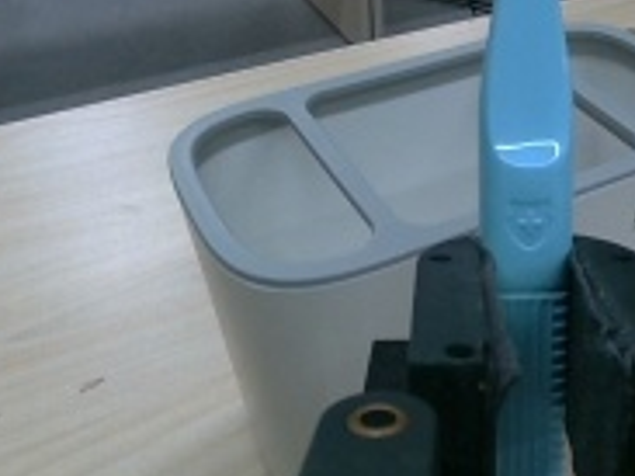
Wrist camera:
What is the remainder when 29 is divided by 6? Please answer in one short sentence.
The remainder is 5.
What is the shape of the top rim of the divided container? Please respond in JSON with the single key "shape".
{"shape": "rounded rectangle"}
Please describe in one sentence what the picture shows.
A dark gripper holds a slender light blue object upright in front of a pale, divided container standing on a light wood-patterned surface.
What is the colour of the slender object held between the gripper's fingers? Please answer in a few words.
Light blue.
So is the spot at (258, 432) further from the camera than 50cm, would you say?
No
